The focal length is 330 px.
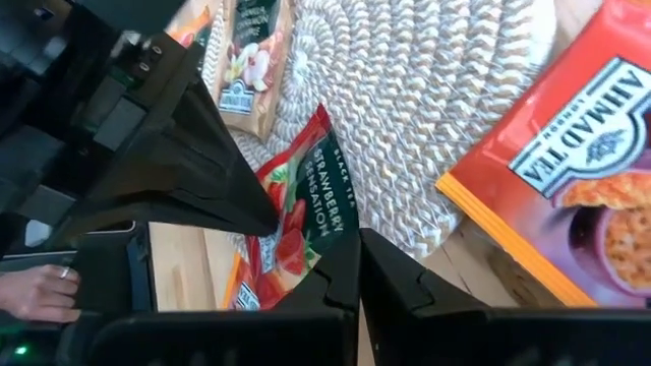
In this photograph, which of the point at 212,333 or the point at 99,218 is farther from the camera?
the point at 99,218

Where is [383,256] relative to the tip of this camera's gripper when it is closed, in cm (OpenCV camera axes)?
(0.2, 0.0, -2.8)

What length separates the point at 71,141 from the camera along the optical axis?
0.358 ft

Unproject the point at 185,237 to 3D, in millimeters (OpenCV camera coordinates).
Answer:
(-98, 37, 218)

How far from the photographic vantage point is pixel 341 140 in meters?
0.128

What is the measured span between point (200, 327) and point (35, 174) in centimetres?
11.2

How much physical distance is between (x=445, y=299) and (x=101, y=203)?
11.7 centimetres

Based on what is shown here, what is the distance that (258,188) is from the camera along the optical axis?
0.481 feet

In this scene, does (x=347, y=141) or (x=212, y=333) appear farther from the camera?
(x=347, y=141)

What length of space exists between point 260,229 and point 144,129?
62 millimetres

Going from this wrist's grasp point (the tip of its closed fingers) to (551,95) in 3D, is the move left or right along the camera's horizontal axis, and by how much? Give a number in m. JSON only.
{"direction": "right", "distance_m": 0.044}

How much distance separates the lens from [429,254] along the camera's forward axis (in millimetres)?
101

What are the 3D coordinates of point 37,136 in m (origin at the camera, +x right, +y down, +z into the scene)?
(-0.096, -0.015, 0.106)

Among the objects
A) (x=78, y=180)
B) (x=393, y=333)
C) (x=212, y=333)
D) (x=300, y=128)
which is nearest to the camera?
(x=212, y=333)

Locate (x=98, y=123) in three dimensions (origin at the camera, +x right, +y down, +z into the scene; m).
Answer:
(-0.077, -0.019, 0.108)

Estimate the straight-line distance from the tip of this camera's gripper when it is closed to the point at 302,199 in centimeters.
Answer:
3.8

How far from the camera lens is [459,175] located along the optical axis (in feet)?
0.309

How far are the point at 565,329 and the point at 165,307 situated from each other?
0.824 ft

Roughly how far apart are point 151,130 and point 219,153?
0.101ft

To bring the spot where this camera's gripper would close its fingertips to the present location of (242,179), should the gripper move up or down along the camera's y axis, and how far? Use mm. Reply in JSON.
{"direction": "up", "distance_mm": 20}

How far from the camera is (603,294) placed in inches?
2.78

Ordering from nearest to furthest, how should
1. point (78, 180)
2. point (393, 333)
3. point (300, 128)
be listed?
1. point (393, 333)
2. point (78, 180)
3. point (300, 128)

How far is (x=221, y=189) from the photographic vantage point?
5.10 inches

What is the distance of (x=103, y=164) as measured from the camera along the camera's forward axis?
112 mm

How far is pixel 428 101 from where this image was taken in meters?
0.106

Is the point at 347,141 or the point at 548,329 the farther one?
the point at 347,141
